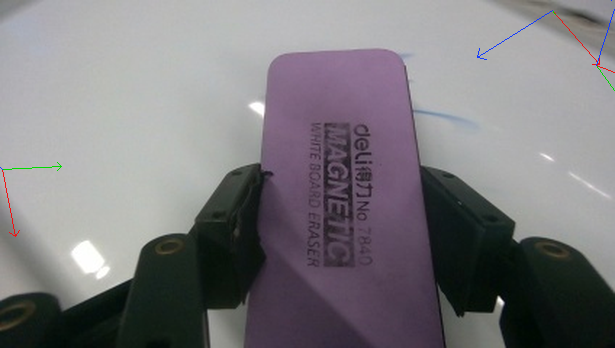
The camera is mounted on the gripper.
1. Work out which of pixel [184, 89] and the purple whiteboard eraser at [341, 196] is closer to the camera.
The purple whiteboard eraser at [341, 196].
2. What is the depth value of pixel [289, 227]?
About 8.3 cm.
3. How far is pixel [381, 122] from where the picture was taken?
About 9.1 cm.
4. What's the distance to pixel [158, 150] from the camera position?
About 13.6 cm.
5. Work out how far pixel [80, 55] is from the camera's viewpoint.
About 15.9 cm.
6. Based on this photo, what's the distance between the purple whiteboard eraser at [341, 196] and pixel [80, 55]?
About 16.0 cm.
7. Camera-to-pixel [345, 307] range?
About 7.4 cm.
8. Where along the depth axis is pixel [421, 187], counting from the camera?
About 8.4 cm.
